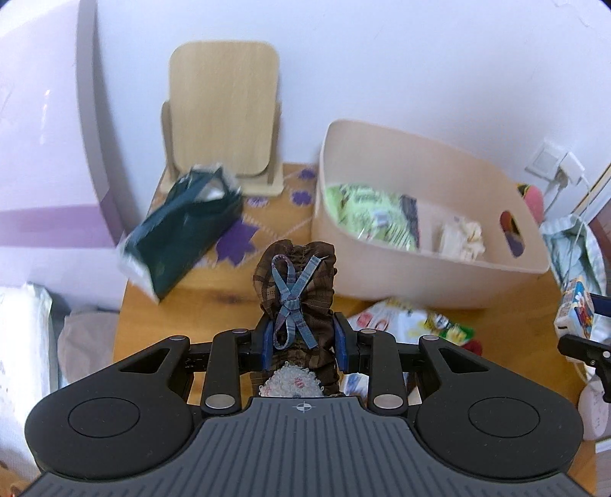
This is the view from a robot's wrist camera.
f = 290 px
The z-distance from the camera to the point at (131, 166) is 402 mm.
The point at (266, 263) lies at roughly 138 mm from the camera.
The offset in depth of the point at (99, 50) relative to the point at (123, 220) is -252 mm.
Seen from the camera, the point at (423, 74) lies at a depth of 319 mm.
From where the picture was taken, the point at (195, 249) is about 293 mm away.
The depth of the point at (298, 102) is 359 mm.
